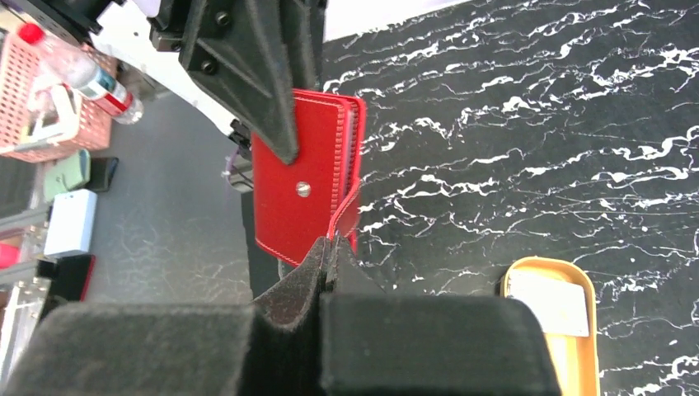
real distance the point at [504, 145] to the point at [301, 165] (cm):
46.4
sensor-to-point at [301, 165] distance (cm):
19.5
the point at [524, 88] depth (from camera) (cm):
59.6
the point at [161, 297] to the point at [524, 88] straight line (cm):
69.8
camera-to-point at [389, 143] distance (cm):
60.7
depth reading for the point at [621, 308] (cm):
45.0
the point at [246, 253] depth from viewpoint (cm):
58.3
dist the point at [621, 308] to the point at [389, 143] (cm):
39.6
